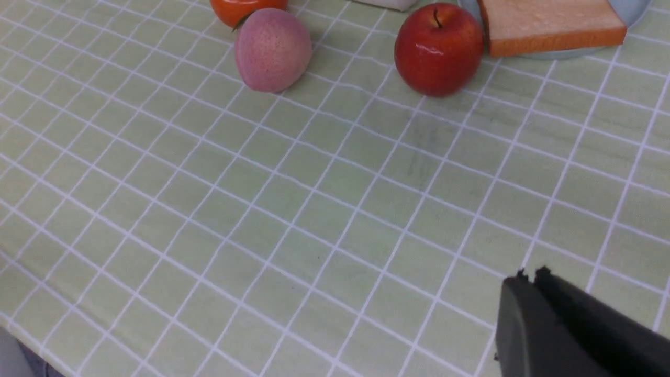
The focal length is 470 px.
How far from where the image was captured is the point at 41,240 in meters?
0.478

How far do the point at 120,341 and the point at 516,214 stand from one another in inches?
13.83

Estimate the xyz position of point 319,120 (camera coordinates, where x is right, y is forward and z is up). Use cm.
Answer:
(-2.6, 47.6, 7.7)

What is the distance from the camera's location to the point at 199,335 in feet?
1.301

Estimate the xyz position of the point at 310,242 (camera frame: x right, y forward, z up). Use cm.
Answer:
(-3.1, 41.5, -4.0)

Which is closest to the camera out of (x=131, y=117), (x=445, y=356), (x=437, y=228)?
(x=445, y=356)

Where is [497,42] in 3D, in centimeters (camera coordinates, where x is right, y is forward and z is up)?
(13.6, 42.6, 13.8)

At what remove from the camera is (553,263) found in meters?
0.366

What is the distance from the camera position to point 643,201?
374 mm

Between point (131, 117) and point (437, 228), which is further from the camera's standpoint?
point (131, 117)

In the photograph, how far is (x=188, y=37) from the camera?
1.882 feet

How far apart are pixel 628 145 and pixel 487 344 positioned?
20.7 centimetres

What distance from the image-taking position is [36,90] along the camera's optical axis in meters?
0.586

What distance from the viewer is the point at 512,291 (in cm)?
10.1

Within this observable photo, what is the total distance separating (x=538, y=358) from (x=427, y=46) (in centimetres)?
36.3

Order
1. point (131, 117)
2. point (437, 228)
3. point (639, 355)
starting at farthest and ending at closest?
point (131, 117), point (437, 228), point (639, 355)

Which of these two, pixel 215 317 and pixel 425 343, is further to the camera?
pixel 215 317

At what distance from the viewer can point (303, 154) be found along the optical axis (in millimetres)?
461

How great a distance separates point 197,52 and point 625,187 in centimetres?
46.5

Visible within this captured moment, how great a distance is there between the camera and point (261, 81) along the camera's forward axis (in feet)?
1.548

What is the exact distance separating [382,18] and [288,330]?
34.5 cm

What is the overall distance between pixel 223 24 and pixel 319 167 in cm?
24.8
